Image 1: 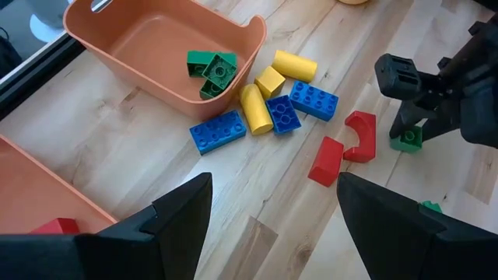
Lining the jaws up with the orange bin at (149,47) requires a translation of 159 mm to the left and 61 mm up.
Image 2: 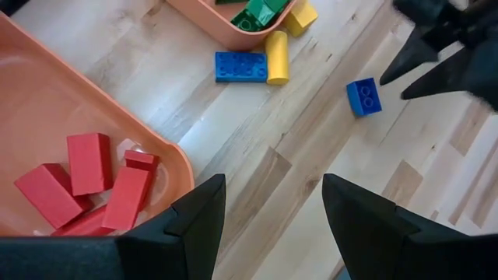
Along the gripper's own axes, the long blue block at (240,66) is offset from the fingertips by 24 mm to the left, 38 mm up and 224 mm forward.
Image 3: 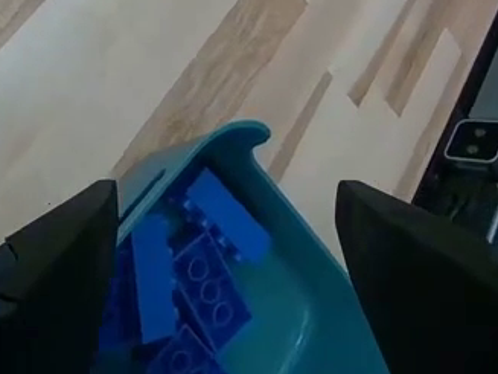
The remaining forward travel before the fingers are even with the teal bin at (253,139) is 124 mm.
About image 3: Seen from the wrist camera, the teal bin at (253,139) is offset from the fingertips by 27 mm to the right.
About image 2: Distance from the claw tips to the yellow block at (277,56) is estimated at 239 mm.
